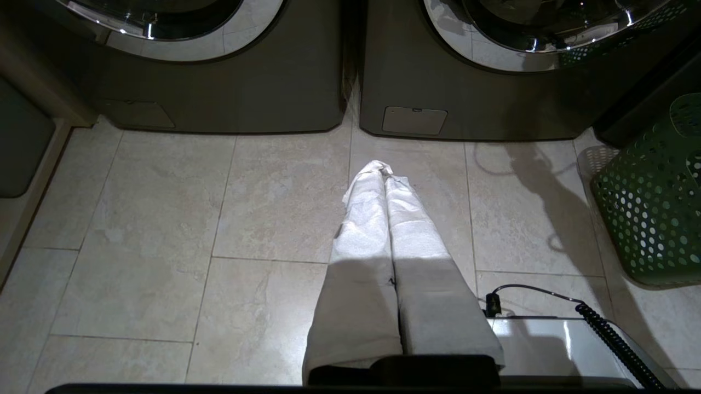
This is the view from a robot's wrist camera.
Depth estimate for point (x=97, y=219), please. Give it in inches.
37.7 inches
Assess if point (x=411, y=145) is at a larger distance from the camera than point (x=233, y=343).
Yes
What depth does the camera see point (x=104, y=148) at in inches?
41.0 inches
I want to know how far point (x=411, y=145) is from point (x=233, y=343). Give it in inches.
28.4 inches
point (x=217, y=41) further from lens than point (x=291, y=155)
No
